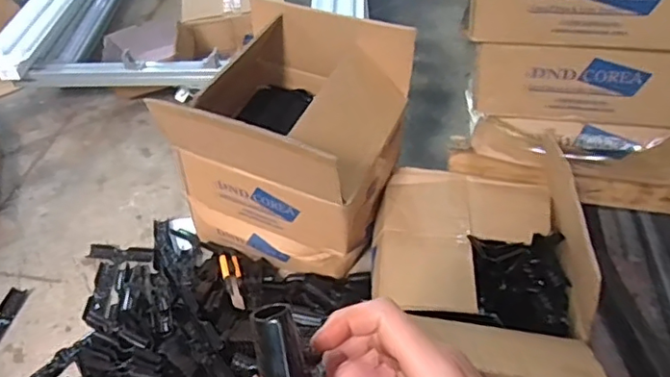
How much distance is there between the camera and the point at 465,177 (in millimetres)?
1072

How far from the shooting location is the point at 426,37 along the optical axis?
5.280 ft

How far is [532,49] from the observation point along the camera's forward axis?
87.0 cm

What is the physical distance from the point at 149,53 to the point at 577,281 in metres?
1.011

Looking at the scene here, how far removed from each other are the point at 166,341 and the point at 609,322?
2.344ft

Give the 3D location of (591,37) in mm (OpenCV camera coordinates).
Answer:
(346, -208, 829)

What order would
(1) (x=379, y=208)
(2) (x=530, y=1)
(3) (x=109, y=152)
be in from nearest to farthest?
(2) (x=530, y=1) < (1) (x=379, y=208) < (3) (x=109, y=152)

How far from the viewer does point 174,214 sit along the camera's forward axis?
1.169m

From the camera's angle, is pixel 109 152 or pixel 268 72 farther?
pixel 109 152

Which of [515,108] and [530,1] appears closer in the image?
[530,1]

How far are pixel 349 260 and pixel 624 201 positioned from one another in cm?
48.2

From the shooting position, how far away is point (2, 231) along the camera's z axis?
3.752 feet

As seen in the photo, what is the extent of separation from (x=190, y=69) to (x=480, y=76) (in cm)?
69.1

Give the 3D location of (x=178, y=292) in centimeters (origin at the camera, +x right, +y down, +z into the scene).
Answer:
(-27.3, 18.0, 99.4)

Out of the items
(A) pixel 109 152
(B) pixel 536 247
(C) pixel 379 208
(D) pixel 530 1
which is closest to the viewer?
(D) pixel 530 1

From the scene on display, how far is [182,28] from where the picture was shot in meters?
1.385

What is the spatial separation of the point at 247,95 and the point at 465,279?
0.508 metres

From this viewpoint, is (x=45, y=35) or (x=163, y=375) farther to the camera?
(x=45, y=35)

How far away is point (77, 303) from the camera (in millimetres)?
1024

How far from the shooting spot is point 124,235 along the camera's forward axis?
1.130 metres

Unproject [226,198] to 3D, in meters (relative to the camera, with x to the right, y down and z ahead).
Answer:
(-0.185, 0.016, 0.976)

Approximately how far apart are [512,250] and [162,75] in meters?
0.859

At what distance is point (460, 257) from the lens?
0.934 metres
